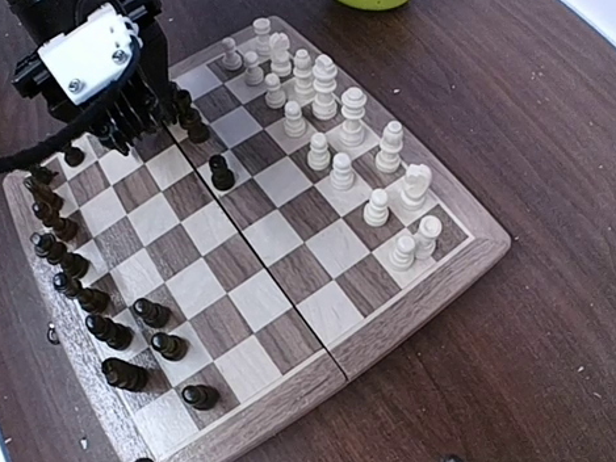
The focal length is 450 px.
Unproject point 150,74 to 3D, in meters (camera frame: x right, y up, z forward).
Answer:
(-0.098, 0.099, 0.256)

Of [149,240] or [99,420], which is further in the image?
[149,240]

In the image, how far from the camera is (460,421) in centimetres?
25.4

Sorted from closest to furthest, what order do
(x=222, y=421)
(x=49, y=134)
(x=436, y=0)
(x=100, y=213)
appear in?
(x=222, y=421)
(x=100, y=213)
(x=49, y=134)
(x=436, y=0)

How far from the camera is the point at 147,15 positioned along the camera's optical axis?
0.772 feet

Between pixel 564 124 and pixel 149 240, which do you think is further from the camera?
pixel 564 124

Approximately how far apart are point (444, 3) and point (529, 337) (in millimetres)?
349

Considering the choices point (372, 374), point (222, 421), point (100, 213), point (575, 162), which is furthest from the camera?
point (575, 162)

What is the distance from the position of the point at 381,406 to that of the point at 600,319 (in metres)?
0.176

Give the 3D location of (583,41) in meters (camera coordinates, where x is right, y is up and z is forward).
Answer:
(0.308, 0.212, 0.402)

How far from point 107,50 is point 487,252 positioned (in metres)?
0.253

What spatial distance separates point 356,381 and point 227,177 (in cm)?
15.7

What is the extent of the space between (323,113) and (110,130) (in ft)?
0.557

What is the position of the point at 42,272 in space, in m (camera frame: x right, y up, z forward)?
(-0.190, -0.029, 0.281)

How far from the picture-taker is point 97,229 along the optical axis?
0.293 metres

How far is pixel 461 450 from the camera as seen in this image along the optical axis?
0.246m

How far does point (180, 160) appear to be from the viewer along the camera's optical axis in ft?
1.026

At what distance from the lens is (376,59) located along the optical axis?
1.261 feet

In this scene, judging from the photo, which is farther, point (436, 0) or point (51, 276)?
point (436, 0)

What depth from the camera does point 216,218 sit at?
0.291 meters

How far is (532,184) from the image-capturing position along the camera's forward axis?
32.5 cm

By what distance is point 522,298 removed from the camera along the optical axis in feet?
0.940

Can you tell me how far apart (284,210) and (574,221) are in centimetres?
22.7
